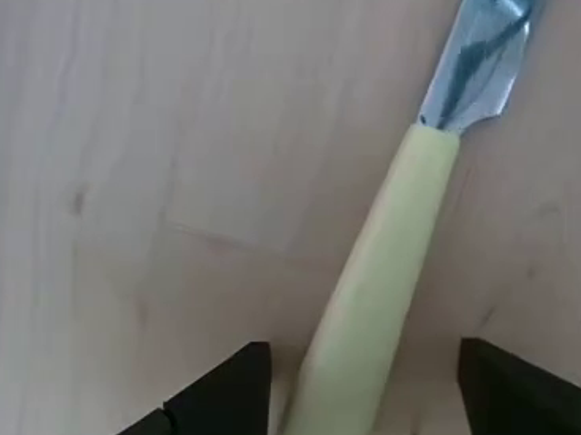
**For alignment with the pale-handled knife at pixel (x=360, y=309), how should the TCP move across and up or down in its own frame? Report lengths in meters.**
Left by 0.000 metres / up by 0.011 metres

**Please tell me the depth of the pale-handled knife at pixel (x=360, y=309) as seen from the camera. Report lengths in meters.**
0.105 metres

